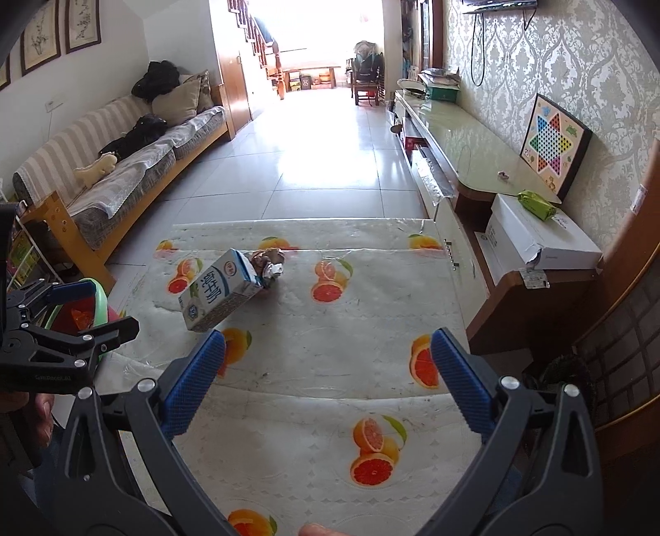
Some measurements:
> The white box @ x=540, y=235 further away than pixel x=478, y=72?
no
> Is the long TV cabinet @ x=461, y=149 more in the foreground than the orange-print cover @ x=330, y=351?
no
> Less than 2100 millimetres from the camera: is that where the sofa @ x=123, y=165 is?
yes
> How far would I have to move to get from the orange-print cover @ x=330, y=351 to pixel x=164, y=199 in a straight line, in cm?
~174.4 centimetres
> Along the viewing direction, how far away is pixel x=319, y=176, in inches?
~57.9 inches
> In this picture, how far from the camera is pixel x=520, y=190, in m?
~0.576 metres
